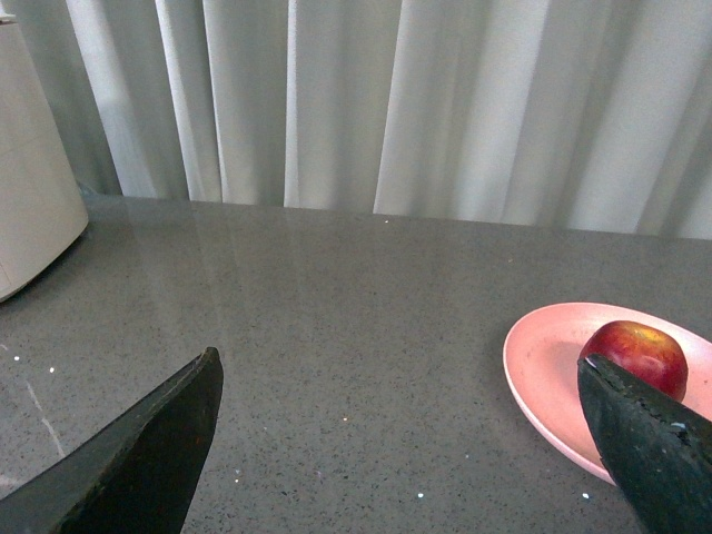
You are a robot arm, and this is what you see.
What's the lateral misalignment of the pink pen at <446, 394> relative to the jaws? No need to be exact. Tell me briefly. This photo doesn't show any pink pen.
